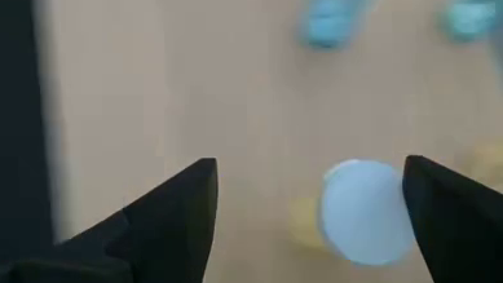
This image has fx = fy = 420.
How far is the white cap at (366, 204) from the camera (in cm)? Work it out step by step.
True size ~ 2.7 cm
Endpoints: (366, 160), (366, 264)
Size in the image = 264 - 160 = 104 px
Depth = focal length * true size / size in the image = 420 * 2.7 / 104 = 10.9 cm
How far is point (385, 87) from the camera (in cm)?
18.5
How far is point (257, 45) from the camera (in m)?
0.186
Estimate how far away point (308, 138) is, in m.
0.175
